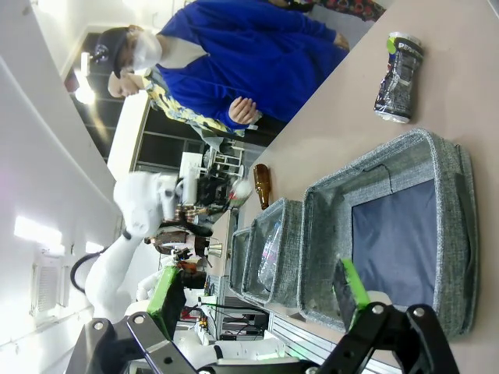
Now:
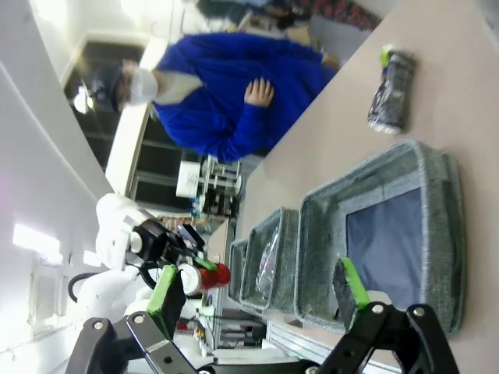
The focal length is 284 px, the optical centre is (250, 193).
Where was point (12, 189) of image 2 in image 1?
[12, 182]
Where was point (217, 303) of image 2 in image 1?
[220, 292]
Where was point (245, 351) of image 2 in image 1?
[247, 341]
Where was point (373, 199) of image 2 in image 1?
[380, 190]
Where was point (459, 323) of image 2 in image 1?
[471, 325]
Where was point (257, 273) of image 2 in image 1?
[259, 265]
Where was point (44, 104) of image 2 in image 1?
[43, 96]
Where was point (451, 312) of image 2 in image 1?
[463, 313]
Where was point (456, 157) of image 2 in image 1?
[469, 149]
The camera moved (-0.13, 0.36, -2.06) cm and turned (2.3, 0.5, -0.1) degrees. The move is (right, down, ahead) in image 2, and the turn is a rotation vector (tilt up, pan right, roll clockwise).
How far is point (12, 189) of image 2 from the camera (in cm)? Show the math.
In image 1: (12, 182)
Lens distortion: too large to triangulate
Depth by eye ≈ 175.7 cm
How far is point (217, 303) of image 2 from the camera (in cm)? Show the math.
In image 1: (220, 292)
Lens distortion: too large to triangulate
Depth by eye ≈ 224.1 cm
